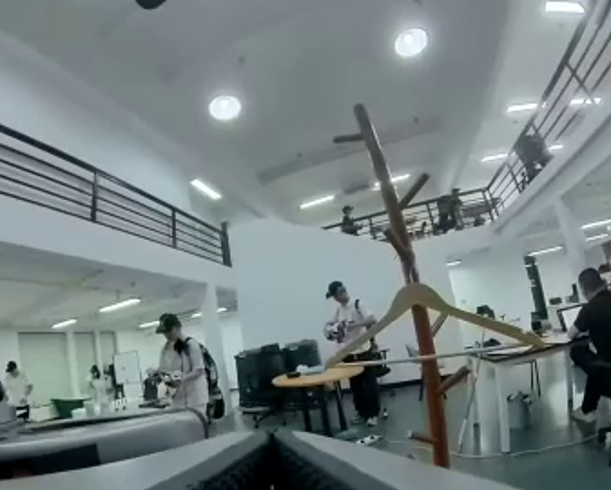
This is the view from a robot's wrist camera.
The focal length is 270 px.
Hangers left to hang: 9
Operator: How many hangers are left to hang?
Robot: There are 9 hangers left to hang.
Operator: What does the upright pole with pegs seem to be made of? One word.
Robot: Wood
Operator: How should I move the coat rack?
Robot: Keep it upright, gripping the main pole
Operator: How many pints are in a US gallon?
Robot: Eight pints
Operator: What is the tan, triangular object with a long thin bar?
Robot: A clothes hanger
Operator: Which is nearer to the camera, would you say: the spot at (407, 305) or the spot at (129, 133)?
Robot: The spot at (407, 305).
